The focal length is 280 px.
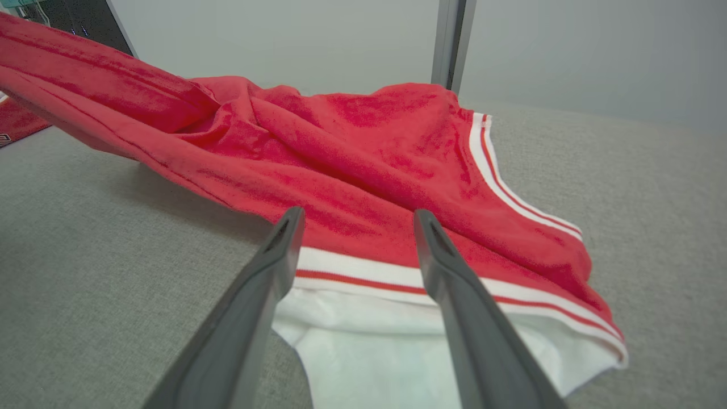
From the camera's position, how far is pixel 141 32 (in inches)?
32.74

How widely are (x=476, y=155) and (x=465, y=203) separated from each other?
0.055 metres

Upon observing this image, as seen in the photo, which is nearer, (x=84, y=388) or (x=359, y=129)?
(x=84, y=388)

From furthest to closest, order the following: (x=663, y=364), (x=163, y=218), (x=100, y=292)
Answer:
(x=163, y=218), (x=100, y=292), (x=663, y=364)

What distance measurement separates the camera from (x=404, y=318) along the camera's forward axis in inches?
5.24

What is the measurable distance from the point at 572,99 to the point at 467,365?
65.8 cm

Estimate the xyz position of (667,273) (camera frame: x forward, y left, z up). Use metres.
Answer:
(0.146, -0.170, -0.040)

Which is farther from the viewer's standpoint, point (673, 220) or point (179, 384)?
point (673, 220)

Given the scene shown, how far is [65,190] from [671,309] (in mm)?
428

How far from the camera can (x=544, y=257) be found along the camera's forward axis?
0.139m

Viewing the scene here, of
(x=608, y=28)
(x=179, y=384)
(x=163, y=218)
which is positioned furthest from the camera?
(x=608, y=28)

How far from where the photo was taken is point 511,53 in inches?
20.84

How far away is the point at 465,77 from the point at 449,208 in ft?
1.753

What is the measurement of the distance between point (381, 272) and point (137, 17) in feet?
3.642

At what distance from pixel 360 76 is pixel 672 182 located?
0.599 m

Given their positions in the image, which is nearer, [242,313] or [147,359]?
[242,313]

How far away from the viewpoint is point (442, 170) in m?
0.201

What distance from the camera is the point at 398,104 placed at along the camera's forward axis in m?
0.255

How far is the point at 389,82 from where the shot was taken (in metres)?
0.654

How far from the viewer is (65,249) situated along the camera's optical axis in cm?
18.1

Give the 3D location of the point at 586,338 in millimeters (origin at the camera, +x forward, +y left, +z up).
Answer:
(116, -98, -60)

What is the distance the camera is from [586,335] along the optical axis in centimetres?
11.6

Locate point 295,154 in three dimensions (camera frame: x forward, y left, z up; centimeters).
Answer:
(22.0, 5.2, 3.7)
